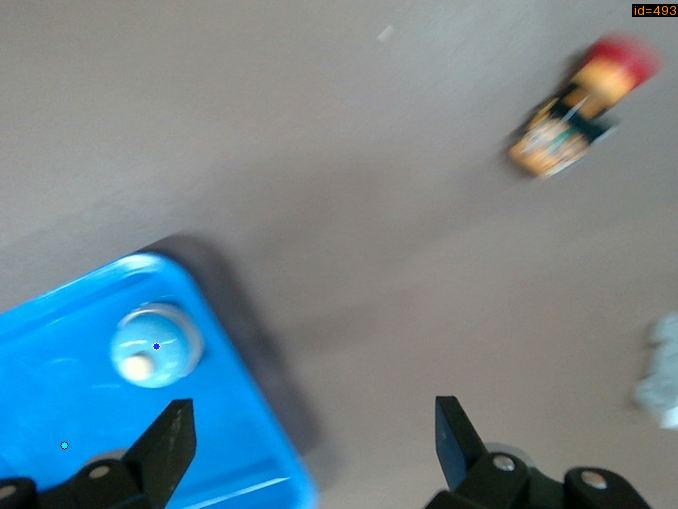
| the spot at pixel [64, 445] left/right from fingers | left 238 mm |
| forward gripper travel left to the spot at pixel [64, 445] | 190 mm |
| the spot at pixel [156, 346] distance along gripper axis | 128 mm |
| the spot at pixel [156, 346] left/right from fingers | left 121 mm |
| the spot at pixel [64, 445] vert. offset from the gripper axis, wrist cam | down 134 mm |
